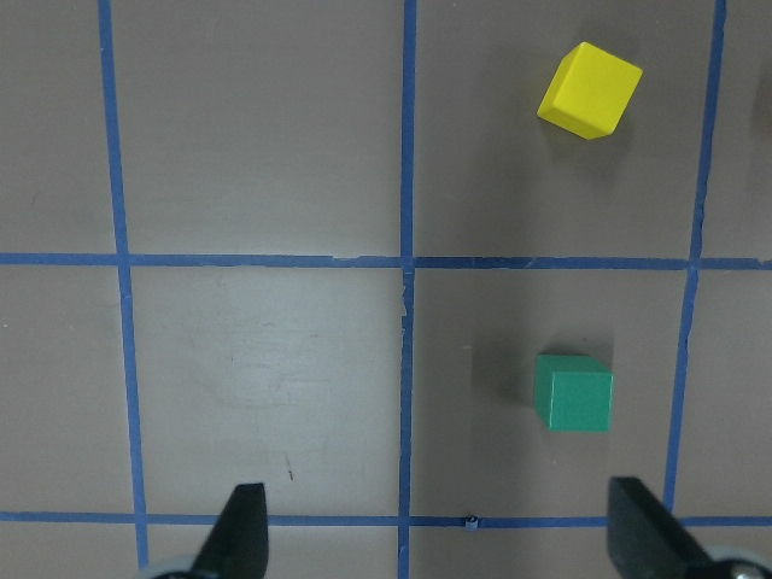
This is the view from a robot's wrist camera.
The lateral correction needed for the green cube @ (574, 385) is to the right.
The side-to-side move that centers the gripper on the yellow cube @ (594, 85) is 131 mm to the right.
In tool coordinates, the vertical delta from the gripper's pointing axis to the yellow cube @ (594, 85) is 176 mm up.
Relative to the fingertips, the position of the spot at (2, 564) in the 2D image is lower.
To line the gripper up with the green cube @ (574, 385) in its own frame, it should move 130 mm to the right and 47 mm down.
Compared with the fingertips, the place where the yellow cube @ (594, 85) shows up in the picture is higher.
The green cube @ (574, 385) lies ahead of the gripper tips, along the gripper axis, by 274 mm.
